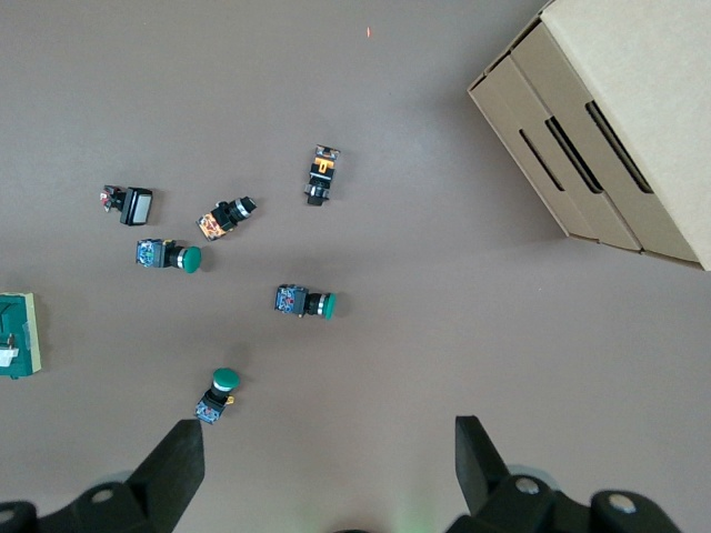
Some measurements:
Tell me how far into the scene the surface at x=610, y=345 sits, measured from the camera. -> 61.4 cm
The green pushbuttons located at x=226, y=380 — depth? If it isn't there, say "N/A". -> 61.0 cm
